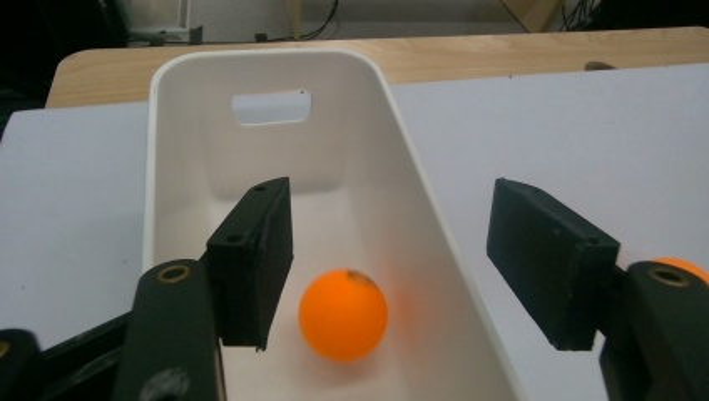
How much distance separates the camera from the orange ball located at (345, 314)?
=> 15.9 cm
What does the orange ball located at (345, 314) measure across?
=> 4.1 cm
